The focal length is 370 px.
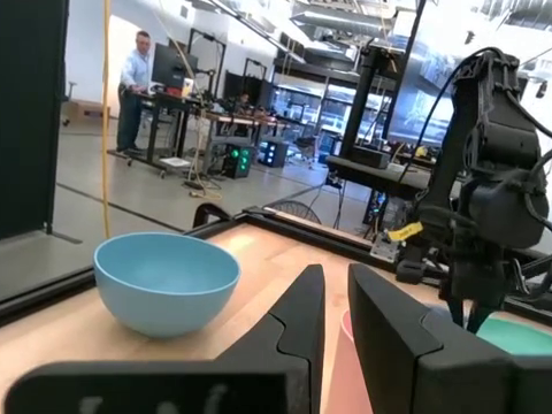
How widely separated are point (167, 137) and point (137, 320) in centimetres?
404.1

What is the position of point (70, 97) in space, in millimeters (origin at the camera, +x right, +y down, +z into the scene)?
(-2182, -1170, 4092)

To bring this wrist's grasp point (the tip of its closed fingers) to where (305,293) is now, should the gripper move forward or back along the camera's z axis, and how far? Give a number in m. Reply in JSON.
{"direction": "back", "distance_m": 0.026}

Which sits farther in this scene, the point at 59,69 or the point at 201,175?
the point at 201,175

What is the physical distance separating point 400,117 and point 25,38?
1825 millimetres

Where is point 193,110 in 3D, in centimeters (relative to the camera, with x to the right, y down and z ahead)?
(-81.9, -96.3, 380.2)

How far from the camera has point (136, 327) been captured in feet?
1.201

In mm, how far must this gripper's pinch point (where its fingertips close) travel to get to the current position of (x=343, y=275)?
552

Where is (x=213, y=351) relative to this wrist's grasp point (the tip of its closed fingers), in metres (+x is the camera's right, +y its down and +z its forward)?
(-0.080, 0.127, 0.273)

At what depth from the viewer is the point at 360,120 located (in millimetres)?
1286

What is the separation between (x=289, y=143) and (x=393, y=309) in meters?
5.018

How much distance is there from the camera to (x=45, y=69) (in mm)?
1996

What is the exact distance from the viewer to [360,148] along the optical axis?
4.083 ft

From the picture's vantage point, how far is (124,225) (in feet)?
8.258

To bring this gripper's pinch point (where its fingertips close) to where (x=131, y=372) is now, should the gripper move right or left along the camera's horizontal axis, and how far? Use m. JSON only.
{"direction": "left", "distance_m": 0.030}

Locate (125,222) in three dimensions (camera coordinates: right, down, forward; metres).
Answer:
(-1.014, 0.107, 2.587)

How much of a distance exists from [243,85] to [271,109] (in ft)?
1.736

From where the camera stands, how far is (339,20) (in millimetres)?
4447

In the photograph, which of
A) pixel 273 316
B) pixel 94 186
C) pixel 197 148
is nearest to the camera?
pixel 273 316

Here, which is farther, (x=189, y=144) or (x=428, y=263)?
(x=189, y=144)

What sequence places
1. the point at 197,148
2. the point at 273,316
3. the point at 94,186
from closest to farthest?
the point at 273,316, the point at 94,186, the point at 197,148

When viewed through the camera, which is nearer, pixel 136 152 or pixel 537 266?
pixel 537 266

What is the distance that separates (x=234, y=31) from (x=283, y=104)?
1100 millimetres

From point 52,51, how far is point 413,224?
6.930 feet

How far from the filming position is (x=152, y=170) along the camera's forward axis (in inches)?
157.05

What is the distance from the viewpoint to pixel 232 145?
13.643ft

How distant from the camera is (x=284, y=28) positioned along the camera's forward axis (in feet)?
15.549
